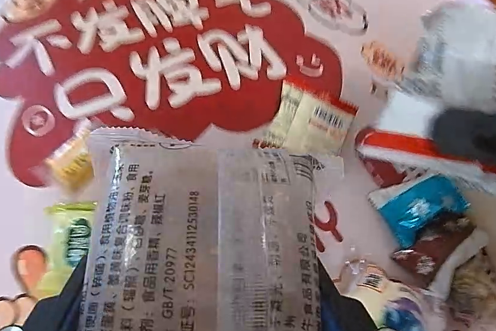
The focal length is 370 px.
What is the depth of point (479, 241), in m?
0.224
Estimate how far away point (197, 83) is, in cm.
31.2
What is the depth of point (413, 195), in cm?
24.3
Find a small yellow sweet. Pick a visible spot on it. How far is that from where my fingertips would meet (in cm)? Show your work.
Where the fingertips would meet: pixel (193, 267), depth ~ 13.1 cm
Small yellow sweet: pixel (71, 161), depth ~ 24.9 cm
Forward = object depth - fingertip depth = 24.9 - 13.1 = 11.8 cm
Right of the fingertips ~ -8.6 cm
Down from the fingertips ~ -4.2 cm
Total distance = sqrt(forward**2 + right**2 + down**2) = sqrt(11.8**2 + (-8.6)**2 + (-4.2)**2) = 15.2 cm
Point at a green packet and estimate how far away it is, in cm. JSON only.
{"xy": [74, 232], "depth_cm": 21.8}
